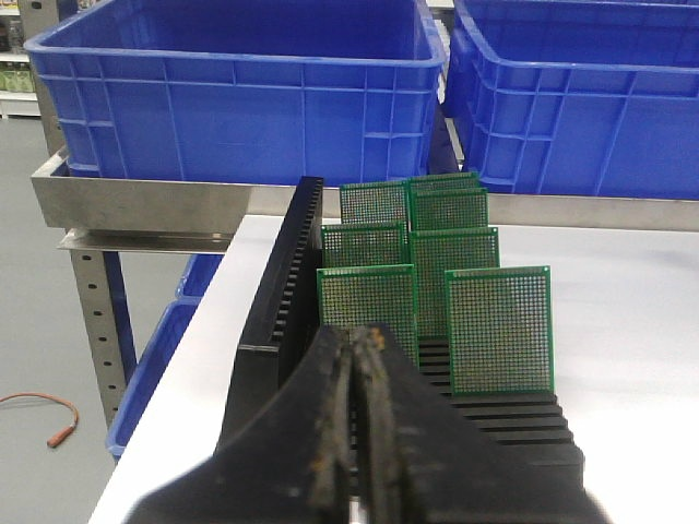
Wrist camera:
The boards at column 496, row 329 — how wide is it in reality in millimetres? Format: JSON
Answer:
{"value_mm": 61}
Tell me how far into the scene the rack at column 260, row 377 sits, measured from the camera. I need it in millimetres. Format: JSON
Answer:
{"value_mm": 258}
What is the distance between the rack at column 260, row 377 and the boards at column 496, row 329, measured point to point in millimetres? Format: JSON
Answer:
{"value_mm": 144}
